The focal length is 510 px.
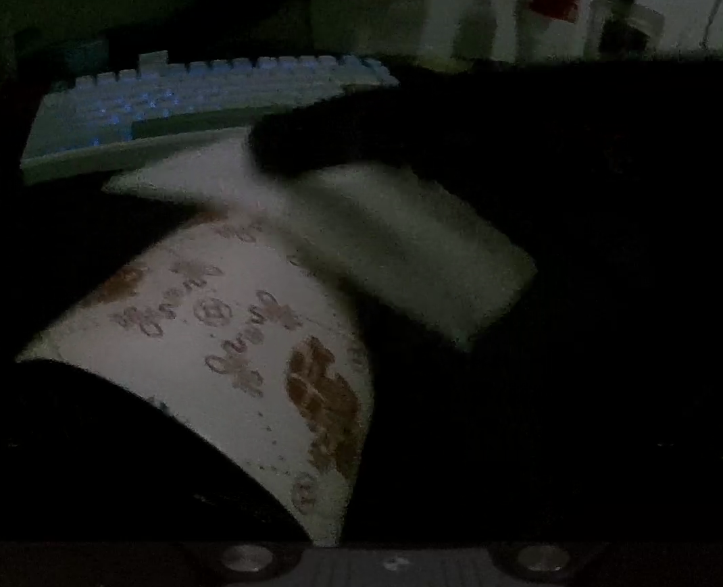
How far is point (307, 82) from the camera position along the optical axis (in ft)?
1.257

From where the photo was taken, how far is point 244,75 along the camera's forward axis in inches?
14.82

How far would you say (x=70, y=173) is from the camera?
27.7 cm

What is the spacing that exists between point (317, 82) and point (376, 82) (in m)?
0.054

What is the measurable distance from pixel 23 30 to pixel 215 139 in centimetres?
34.7

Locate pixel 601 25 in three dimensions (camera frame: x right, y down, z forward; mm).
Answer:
(283, -323, 491)

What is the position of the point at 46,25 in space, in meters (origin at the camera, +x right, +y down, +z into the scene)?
(-0.354, -0.293, 0.417)

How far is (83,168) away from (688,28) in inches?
44.17

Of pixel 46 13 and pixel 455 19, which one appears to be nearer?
pixel 46 13

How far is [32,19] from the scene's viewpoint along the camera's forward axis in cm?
40.5

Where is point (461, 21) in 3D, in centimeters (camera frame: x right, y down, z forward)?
(13.8, -39.0, 63.6)

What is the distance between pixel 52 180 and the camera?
0.277 meters

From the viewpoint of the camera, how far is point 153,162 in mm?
301

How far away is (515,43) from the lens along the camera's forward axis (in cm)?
69.3

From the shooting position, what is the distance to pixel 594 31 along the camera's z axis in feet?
1.648

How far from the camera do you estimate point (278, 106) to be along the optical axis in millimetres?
345

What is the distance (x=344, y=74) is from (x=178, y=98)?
0.146 meters

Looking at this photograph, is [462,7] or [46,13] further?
[462,7]

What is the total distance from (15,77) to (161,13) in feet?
0.668

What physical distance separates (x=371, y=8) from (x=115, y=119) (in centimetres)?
41.2
